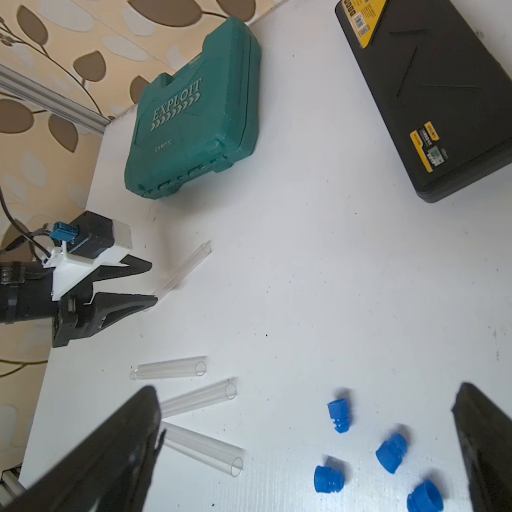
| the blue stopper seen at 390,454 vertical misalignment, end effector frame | Down by 14.6 cm. |
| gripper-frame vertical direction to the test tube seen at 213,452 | Down. |
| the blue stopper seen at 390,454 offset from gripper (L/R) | Right by 6.3 cm. |
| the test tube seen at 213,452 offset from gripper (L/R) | Left by 9.2 cm. |
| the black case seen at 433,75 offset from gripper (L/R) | Right by 10.7 cm. |
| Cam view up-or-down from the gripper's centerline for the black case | Up. |
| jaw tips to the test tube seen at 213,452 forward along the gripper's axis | 13.1 cm. |
